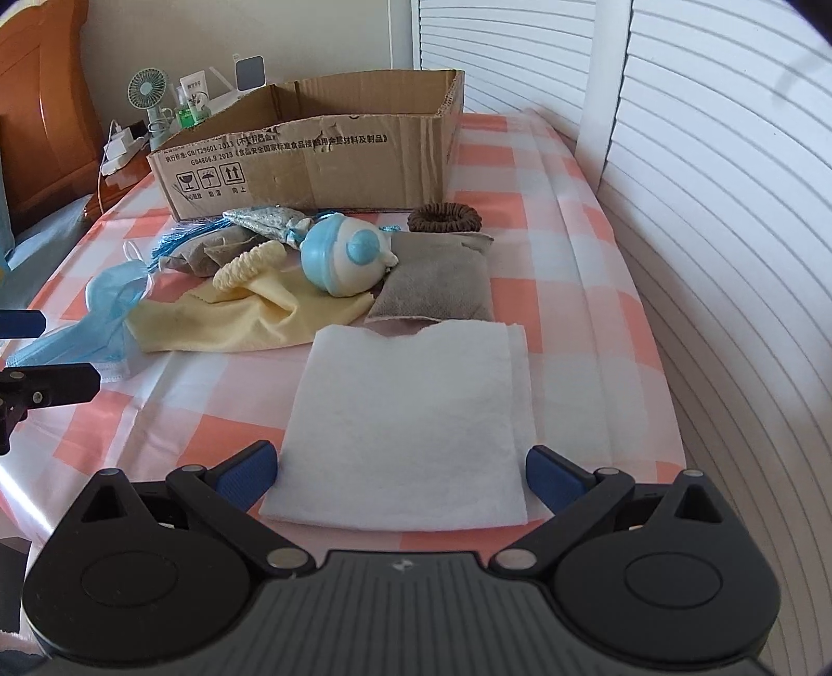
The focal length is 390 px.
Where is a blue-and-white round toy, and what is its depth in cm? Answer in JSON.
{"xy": [345, 254], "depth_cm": 19.6}
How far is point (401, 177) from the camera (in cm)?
25.3
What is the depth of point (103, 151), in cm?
63.3
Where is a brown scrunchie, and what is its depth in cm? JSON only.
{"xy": [443, 217], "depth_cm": 26.3}
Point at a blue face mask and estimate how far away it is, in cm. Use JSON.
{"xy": [99, 339], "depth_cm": 17.2}
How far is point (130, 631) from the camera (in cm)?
3.2
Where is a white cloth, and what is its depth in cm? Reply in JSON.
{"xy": [405, 432], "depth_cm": 15.9}
